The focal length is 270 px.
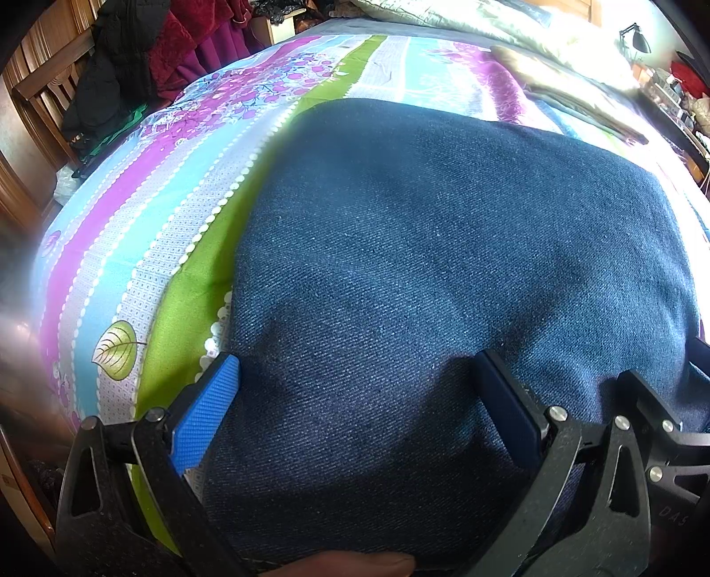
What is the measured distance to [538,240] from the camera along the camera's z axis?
3.94 inches

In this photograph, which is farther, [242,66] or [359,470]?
[242,66]

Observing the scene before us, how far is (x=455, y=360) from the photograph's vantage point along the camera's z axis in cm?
8.8

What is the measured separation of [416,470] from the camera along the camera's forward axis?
7.2cm

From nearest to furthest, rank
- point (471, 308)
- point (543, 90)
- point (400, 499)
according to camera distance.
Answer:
1. point (400, 499)
2. point (471, 308)
3. point (543, 90)

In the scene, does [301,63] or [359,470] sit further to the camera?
[301,63]

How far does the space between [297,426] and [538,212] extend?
0.446 ft

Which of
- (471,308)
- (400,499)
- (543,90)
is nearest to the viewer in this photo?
(400,499)

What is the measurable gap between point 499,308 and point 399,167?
7.6 cm

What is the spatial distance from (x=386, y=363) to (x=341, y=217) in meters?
0.058

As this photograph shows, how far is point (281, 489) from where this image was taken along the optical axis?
2.70 inches

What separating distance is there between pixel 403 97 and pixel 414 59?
0.204m

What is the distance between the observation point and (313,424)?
7.8 centimetres

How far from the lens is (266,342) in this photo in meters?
0.090

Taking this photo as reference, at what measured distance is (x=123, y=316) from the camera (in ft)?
0.376

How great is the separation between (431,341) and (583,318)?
0.226 feet

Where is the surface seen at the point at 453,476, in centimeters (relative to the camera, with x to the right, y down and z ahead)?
(3.4, 6.2, 7.0)

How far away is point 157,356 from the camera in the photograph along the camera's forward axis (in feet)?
0.325

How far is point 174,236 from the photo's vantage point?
13.9 cm

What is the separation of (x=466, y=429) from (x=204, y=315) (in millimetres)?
116

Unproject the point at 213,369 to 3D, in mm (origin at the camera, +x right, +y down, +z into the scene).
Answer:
(-44, 27, 78)

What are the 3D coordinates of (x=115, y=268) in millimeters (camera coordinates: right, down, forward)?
(-153, -12, 130)

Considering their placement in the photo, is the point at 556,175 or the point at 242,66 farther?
the point at 242,66
